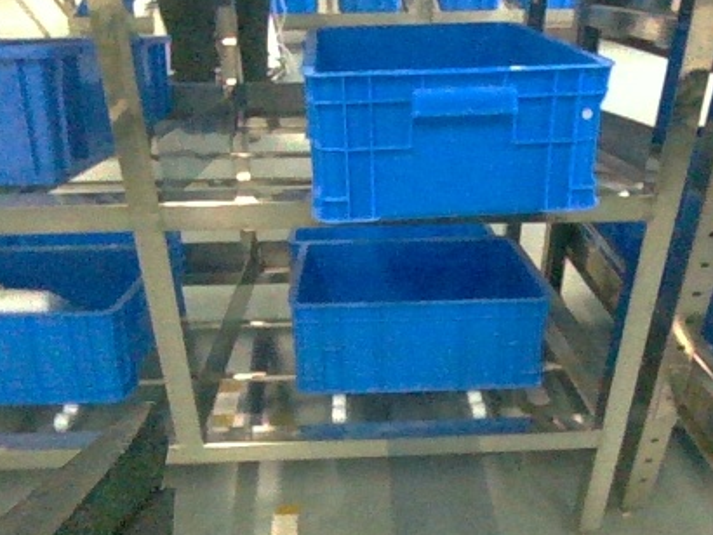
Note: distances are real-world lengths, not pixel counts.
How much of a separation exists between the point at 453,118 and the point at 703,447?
0.676 metres

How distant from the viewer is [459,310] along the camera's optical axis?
43.74 inches

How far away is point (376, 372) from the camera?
3.806 feet

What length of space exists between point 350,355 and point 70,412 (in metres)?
0.466

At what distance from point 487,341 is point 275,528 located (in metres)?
0.518

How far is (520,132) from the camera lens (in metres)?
0.720

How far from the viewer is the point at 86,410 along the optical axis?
4.023ft

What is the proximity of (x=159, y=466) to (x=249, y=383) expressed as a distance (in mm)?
1320

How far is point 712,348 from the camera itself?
3.762ft

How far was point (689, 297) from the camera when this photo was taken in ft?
3.215

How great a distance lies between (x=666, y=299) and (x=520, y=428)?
305 mm

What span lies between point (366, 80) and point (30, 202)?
474 millimetres

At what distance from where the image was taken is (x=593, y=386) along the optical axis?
4.024ft

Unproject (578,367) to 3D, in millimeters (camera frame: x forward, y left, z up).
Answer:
(1264, -405, -183)

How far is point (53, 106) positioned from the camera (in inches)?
35.53

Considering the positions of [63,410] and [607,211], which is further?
[63,410]

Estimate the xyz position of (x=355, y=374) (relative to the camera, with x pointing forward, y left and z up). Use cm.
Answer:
(116.2, 0.0, -17.6)

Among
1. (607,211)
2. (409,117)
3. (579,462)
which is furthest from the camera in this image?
(579,462)

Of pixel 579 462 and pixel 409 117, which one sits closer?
pixel 409 117

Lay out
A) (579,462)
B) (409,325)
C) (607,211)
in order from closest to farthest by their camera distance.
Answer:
1. (607,211)
2. (409,325)
3. (579,462)

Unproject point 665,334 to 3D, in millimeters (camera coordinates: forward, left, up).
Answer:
(1028, -462, -101)

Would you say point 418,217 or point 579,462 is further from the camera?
point 579,462

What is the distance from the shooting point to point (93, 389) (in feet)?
3.818
